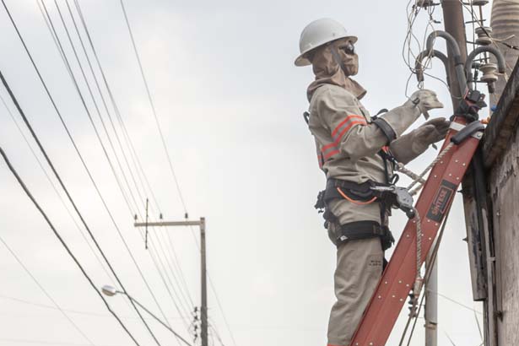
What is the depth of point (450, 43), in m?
7.137
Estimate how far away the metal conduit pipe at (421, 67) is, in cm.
742.2
